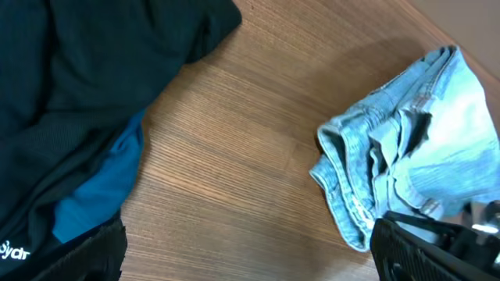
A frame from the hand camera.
Q1. Is it true that the royal-blue garment seen at <89, 207> is anywhere but the right half of the image?
a: no b: yes
A1. b

Q2. Would a person facing the camera need to reach to their left to get the denim shorts seen at <419, 108>?
a: yes b: no
A2. a

